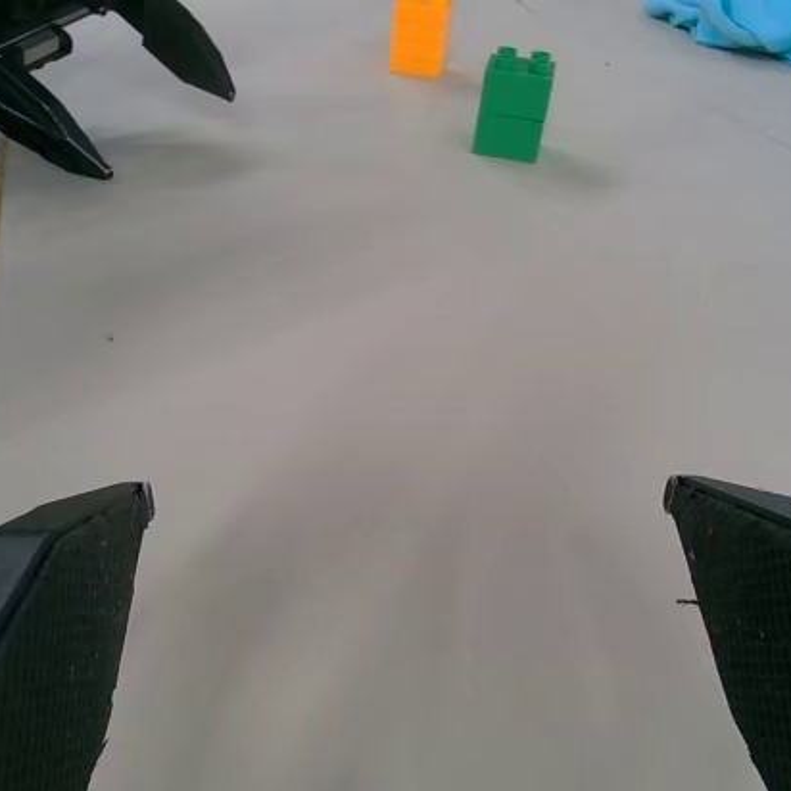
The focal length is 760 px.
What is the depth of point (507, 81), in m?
0.331
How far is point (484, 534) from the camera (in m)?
0.164
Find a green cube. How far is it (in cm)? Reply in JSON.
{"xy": [511, 139], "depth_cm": 34.4}
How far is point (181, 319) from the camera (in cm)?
22.3
